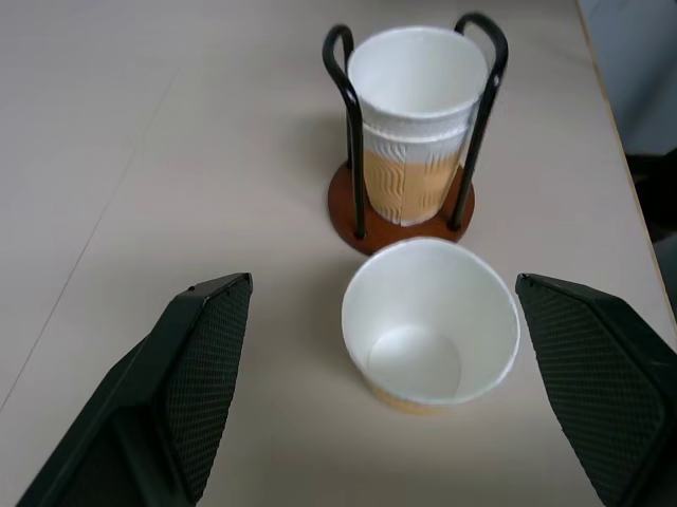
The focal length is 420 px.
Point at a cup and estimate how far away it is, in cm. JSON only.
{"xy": [417, 78], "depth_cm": 24.5}
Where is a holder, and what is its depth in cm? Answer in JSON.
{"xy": [363, 229], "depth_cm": 27.0}
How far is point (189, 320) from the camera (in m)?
0.07
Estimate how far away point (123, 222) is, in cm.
30.5
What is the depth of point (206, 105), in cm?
36.3
